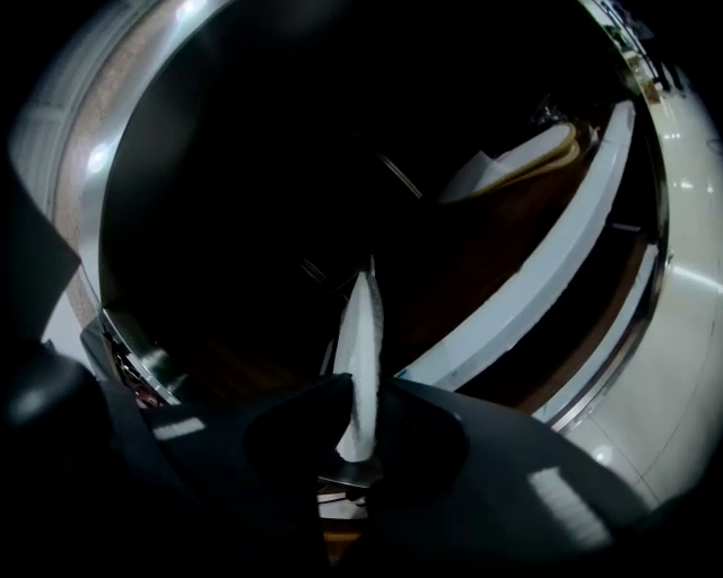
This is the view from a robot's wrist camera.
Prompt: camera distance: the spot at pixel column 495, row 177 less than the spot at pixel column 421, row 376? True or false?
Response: False

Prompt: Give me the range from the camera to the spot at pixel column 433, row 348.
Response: I'd estimate 11.4 centimeters.

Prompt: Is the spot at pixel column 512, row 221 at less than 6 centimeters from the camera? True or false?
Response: False

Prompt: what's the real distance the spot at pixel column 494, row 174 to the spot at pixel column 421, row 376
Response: The distance is about 27.3 centimeters.

